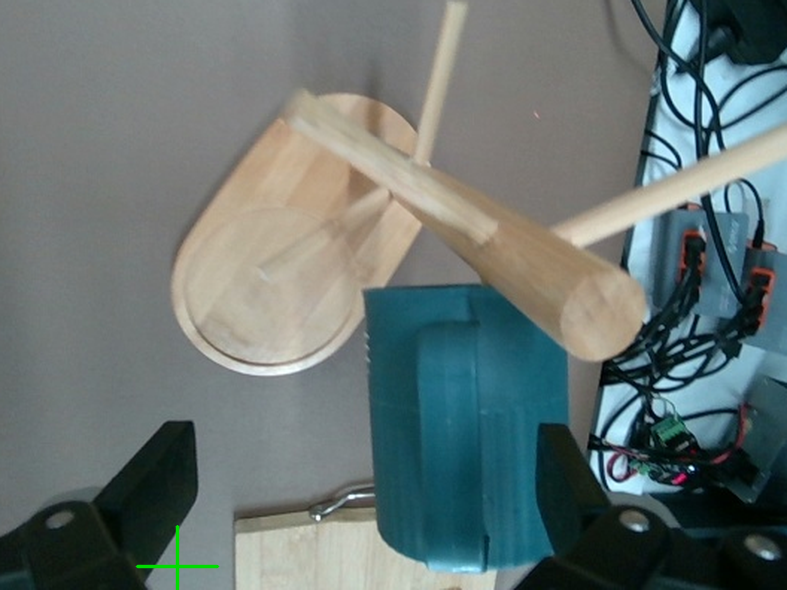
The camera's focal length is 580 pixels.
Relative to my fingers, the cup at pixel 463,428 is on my right.
